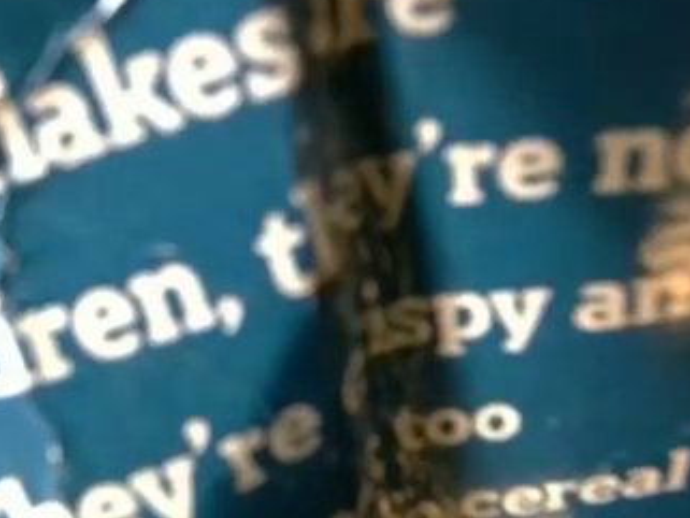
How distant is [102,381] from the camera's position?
1.99 inches

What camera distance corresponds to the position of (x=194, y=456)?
55 millimetres

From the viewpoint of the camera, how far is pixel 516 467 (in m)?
0.067

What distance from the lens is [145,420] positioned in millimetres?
52

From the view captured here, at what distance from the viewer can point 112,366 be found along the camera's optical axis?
50mm

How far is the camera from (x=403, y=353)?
6.0cm

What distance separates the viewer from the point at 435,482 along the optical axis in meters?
0.067

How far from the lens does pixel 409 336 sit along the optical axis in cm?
5.9

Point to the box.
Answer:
[224,218]

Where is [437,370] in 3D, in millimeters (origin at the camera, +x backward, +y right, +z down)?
(-61, 8, 9)
